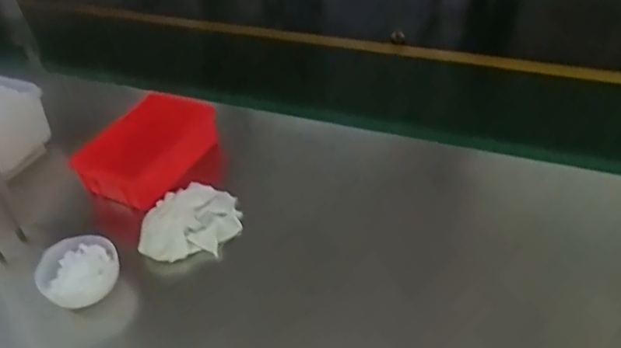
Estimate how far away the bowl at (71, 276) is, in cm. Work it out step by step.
Opposite edges: (35, 270), (120, 270)
True size ≈ 10.5 cm
Size in pixels = 120 − 35 = 85 px
Focal length ≈ 580 px
Distance from the camera = focal length × true size / size in pixels = 580 × 10.5 / 85 = 71.6 cm
